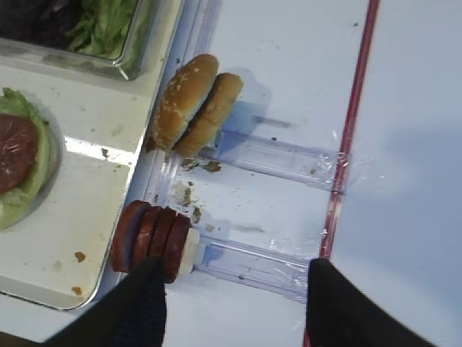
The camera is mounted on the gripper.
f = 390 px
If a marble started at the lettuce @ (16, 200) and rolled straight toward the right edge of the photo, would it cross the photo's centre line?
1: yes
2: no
1: yes

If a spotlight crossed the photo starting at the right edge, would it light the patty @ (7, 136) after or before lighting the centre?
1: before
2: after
2: after

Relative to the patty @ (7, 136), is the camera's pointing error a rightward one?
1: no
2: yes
2: yes

